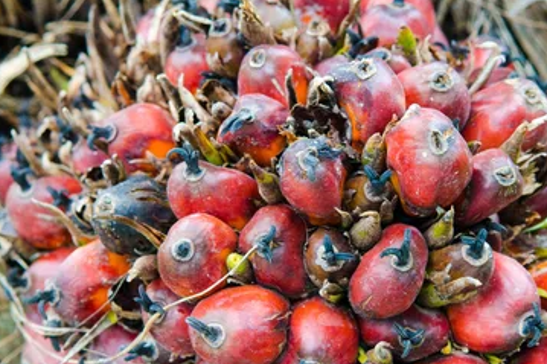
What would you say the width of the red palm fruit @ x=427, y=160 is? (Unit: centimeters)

2.9 cm

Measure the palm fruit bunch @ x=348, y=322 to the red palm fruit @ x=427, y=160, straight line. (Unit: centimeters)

6.3 cm

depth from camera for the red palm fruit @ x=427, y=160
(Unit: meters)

0.435 m

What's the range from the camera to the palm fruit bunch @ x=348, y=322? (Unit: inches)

17.6 in

